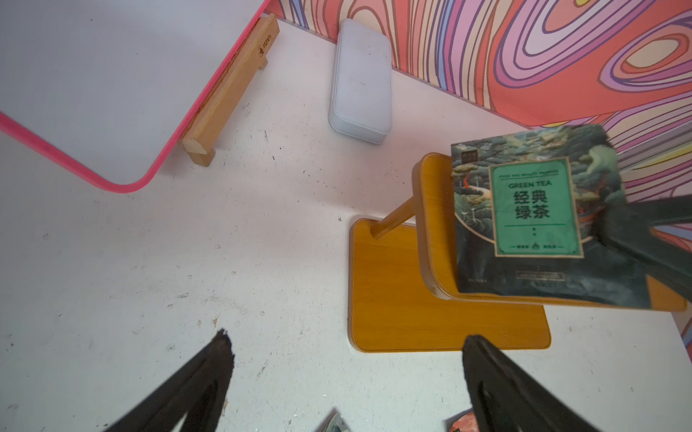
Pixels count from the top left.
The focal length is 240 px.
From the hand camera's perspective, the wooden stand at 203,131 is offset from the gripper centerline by 5 cm up.
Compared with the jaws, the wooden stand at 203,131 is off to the left.
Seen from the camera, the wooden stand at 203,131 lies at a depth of 21 cm.
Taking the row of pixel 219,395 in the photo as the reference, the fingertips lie above it.
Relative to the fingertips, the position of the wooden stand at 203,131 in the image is higher.
